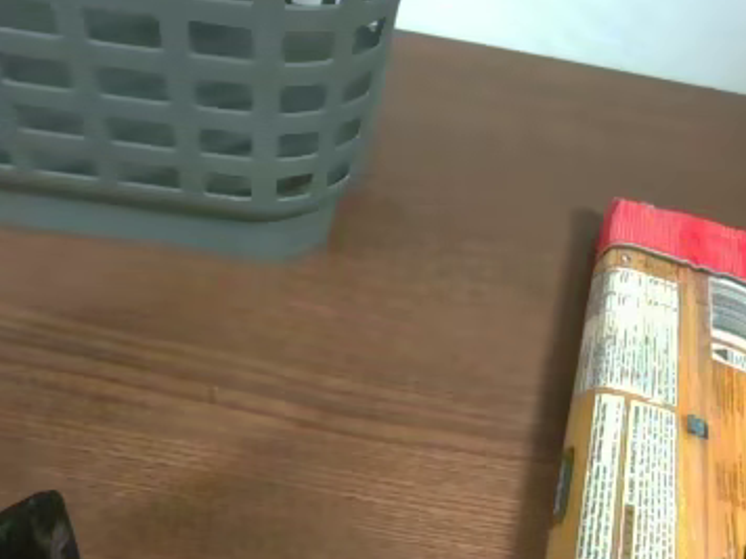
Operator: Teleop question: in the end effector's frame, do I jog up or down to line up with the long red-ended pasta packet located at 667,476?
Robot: down
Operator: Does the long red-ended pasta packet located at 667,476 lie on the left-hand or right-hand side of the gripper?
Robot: right
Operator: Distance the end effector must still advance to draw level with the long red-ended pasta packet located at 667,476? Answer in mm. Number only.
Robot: 124
